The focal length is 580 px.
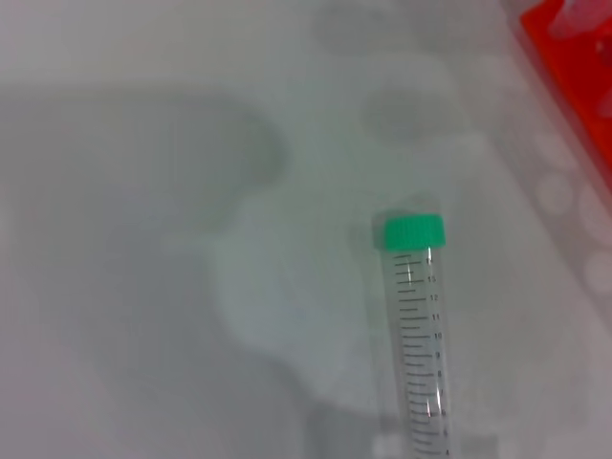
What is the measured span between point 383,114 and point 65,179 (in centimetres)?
11.3

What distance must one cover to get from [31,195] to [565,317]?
0.195 metres

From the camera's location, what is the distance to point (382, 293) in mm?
208

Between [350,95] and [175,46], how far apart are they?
6.4 cm

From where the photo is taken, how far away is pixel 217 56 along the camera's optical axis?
0.205 meters

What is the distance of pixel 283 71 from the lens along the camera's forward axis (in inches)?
8.26

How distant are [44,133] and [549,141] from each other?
0.186 meters

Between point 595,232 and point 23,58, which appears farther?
point 595,232

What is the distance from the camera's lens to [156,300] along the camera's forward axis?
0.190m

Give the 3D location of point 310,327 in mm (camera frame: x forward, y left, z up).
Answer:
(201, -4, -33)

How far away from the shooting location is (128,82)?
197mm

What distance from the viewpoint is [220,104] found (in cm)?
20.3

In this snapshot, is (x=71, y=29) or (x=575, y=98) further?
(x=575, y=98)

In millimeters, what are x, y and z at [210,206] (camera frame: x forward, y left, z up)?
(198, 30, 9)

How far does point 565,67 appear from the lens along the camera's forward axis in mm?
226

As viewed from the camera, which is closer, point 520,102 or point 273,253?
point 273,253

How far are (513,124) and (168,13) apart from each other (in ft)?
0.445

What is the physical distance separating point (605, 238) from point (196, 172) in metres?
0.162

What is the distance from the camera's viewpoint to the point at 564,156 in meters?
0.233

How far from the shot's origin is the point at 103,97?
0.637 ft

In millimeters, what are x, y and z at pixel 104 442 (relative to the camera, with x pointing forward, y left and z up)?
(181, 60, -65)
